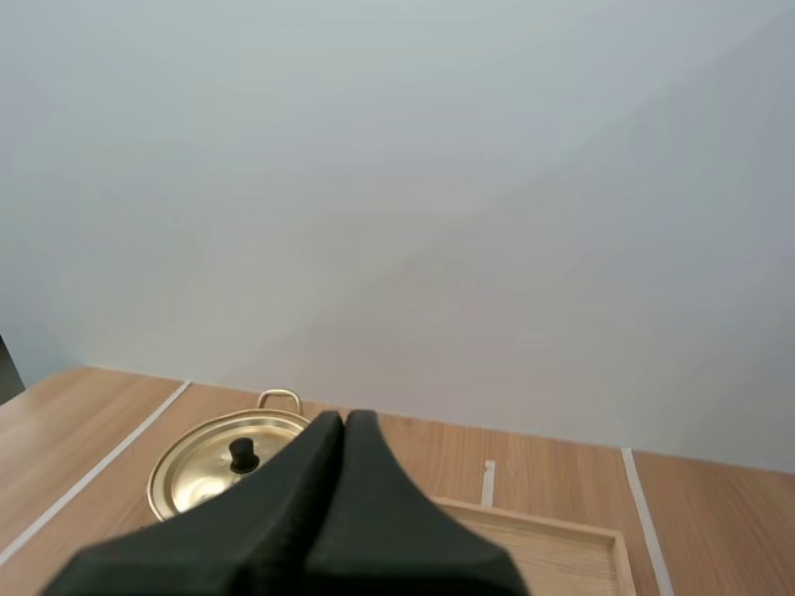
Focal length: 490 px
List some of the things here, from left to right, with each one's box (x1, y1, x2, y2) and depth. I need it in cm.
- gold pot with lid: [147, 389, 309, 520]; 47.7 cm
- wooden tray: [434, 498, 636, 596]; 45.0 cm

